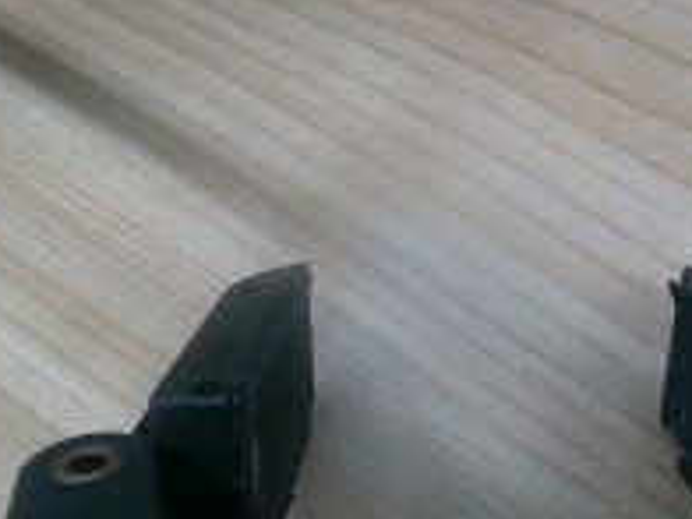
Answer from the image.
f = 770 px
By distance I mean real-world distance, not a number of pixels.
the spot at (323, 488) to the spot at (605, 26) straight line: 10 cm.
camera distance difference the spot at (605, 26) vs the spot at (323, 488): 4 cm.
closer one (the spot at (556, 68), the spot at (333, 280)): The spot at (333, 280).
